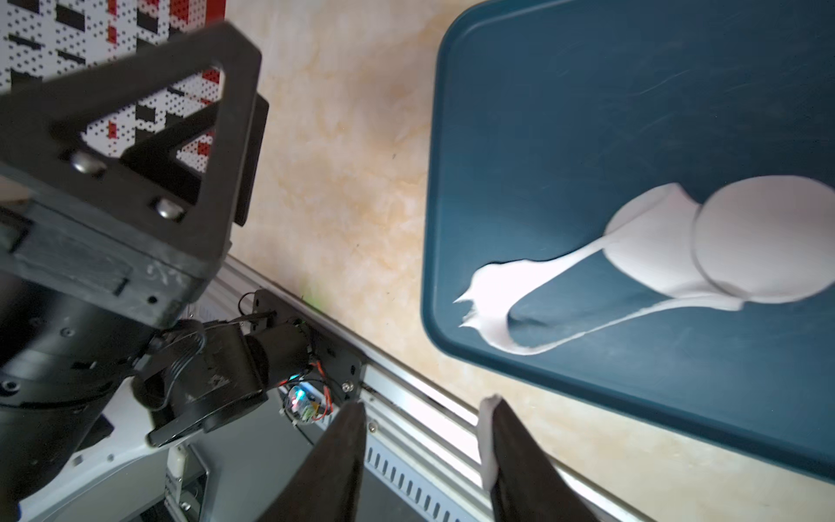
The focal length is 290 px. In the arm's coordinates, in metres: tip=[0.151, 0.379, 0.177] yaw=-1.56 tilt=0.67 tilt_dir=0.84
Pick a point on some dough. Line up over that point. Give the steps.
Dough: at (497, 289)
Spot straight below the gripper: (524, 319)
Gap right in the image: about -0.021 m
Gap up in the image: about 0.020 m
Image right, in the arm's axes = (cos(yaw), sin(yaw)) = (cos(-1.56), sin(-1.56)) = (0.011, -1.000)
Image up, in the arm's axes = (-sin(yaw), cos(yaw)) = (1.000, 0.011)
Move = gap right * image right + gap up * image up = -0.021 * (0.011, -1.000) + 0.020 * (1.000, 0.011) = (0.020, 0.021) m
Target = tip + move = (0.151, 0.379) + (0.020, 0.021) = (0.171, 0.400) m
Length of the move = sqrt(0.020^2 + 0.021^2) = 0.029 m
Lined up already (within 0.02 m)? 0.029 >= 0.02, so no
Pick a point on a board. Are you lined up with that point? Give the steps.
Board: at (587, 90)
Spot straight below the gripper: (524, 319)
Gap right in the image: about 0.042 m
Gap up in the image: about 0.156 m
Image right, in the arm's axes = (cos(yaw), sin(yaw)) = (cos(-1.56), sin(-1.56)) = (0.011, -1.000)
Image up, in the arm's axes = (-sin(yaw), cos(yaw)) = (1.000, 0.011)
Move = gap right * image right + gap up * image up = 0.042 * (0.011, -1.000) + 0.156 * (1.000, 0.011) = (0.156, -0.040) m
Target = tip + move = (0.151, 0.379) + (0.156, -0.040) = (0.307, 0.339) m
Length of the move = sqrt(0.156^2 + (-0.040)^2) = 0.161 m
Lined up (within 0.02 m)? 0.161 >= 0.02, so no
